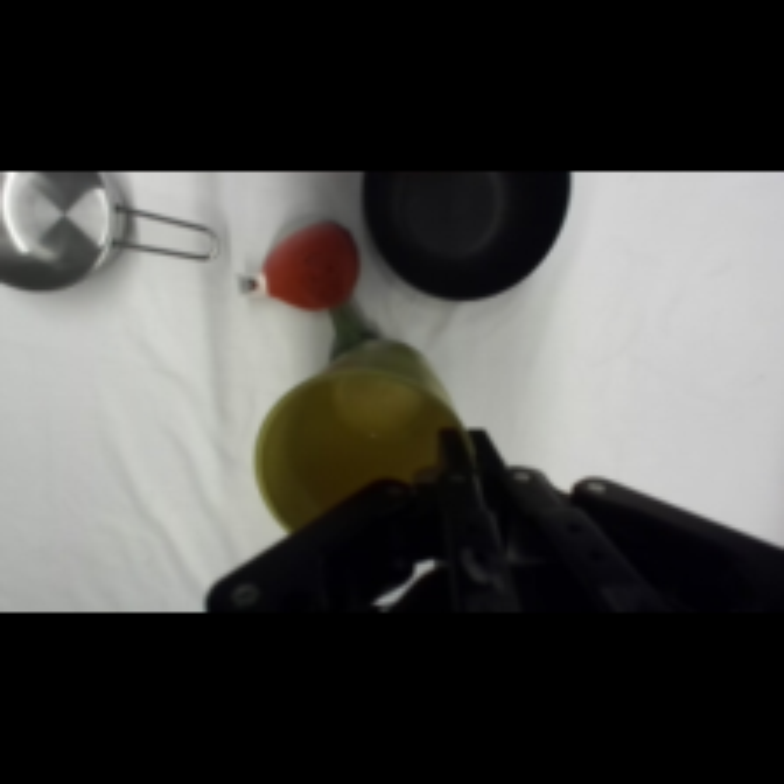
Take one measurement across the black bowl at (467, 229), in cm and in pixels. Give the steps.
Physical size ≈ 16.0 cm
Edge pixels: (372, 236), (554, 236)
Apparent size = 554 − 372 = 182 px
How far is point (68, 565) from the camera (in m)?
0.463
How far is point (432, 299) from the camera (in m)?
0.432
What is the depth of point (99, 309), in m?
0.403
